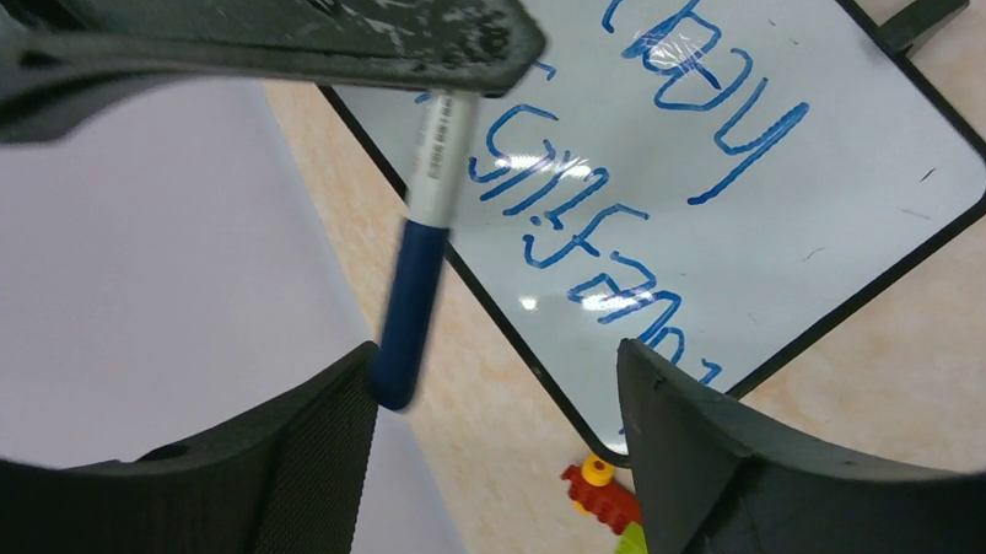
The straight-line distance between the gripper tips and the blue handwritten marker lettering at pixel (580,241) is ten centimetres.
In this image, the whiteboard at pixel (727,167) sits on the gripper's right.
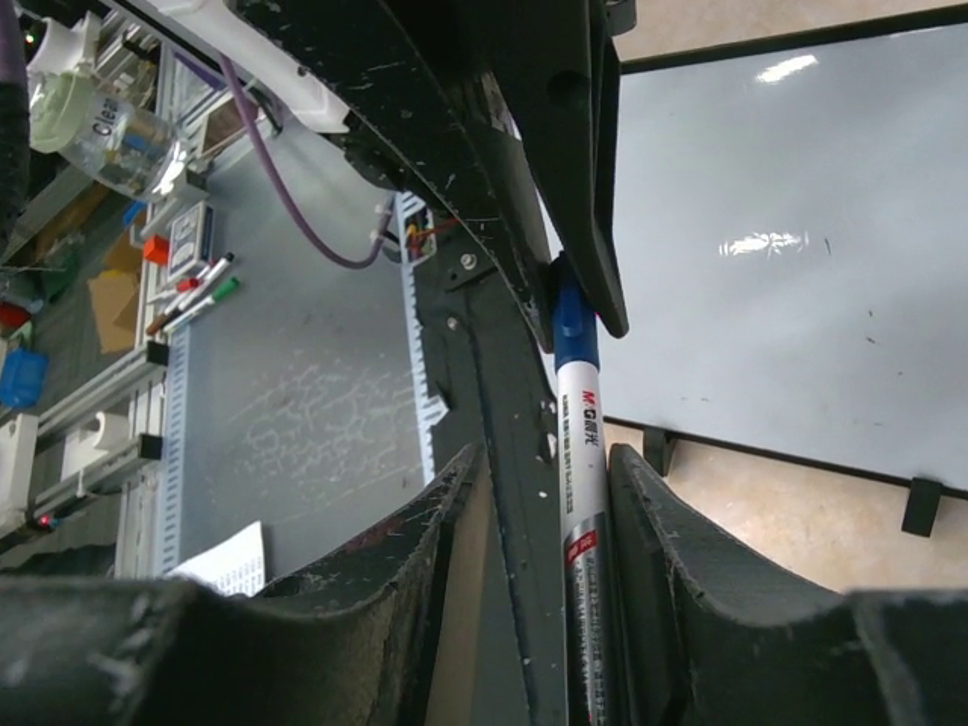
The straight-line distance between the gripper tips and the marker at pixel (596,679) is five centimetres.
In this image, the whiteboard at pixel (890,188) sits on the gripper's right.
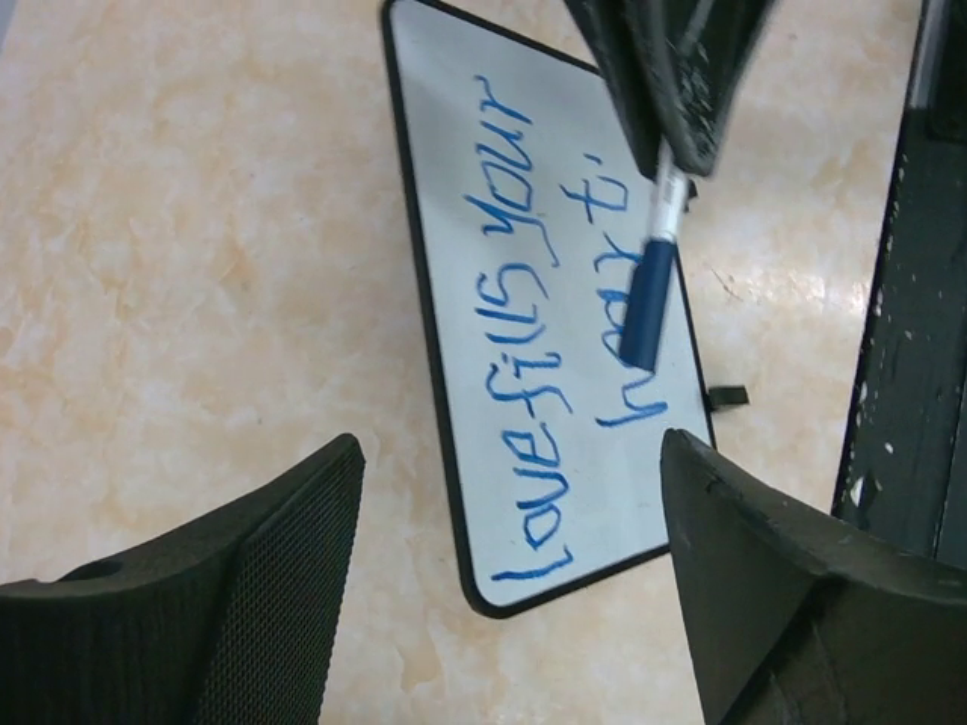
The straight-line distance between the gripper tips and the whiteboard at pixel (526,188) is twenty-three centimetres.
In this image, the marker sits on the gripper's right.
